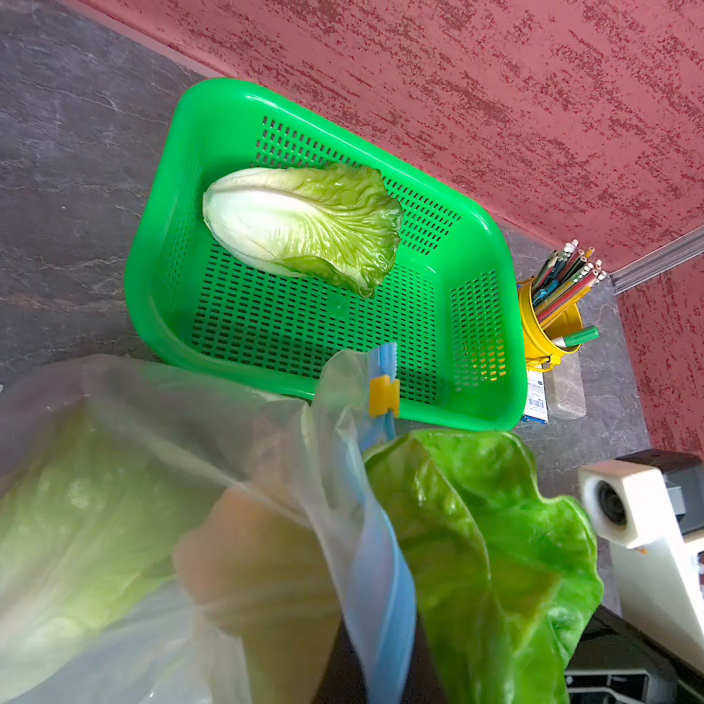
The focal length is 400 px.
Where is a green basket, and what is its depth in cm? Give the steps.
Position in the image: (229, 321)
Edge pixels: (146, 206), (518, 308)
Span in the image = sqrt((518 - 146)^2 + (308 - 206)^2) = 386 px
True span: about 37.3 cm
Distance from the camera = focal length * true span / span in the image = 400 * 37.3 / 386 = 38.7 cm
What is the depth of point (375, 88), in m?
0.51
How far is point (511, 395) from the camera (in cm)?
41.8
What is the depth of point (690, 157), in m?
0.60
